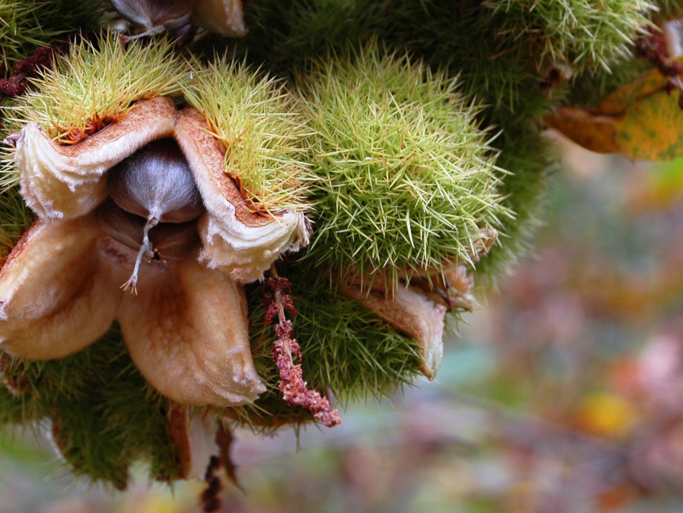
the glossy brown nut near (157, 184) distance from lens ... 9 in.
